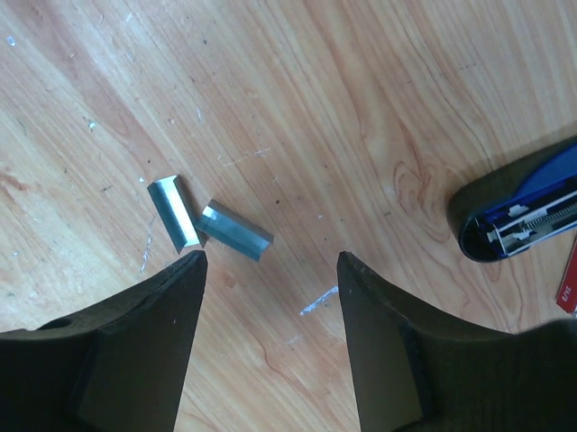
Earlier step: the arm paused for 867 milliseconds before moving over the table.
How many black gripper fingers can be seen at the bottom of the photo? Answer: There are two gripper fingers.
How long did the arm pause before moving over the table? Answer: 867 milliseconds
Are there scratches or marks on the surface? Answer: Yes, there are.
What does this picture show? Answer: Small silvery metal strips that look like staples lie on a scratched wooden surface, with black gripper fingers at the bottom and a black and blue object that looks like a stapler at the right.
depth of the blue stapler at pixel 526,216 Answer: 12.8 cm.
